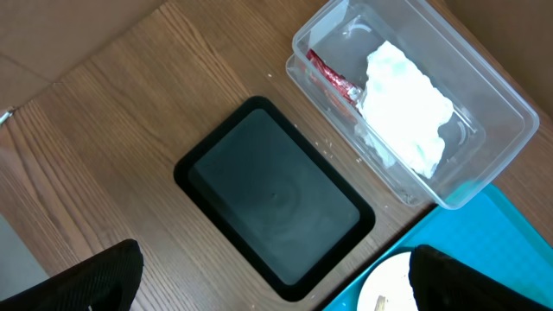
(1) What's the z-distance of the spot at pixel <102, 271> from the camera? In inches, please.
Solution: 2.9 in
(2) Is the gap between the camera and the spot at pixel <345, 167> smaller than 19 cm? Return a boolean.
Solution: false
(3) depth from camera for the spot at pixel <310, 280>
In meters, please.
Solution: 0.436 m
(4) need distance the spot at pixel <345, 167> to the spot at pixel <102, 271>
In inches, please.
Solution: 16.5 in
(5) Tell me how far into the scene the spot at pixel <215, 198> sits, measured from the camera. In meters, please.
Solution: 0.447 m
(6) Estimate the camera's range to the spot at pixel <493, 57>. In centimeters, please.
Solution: 49.6 cm
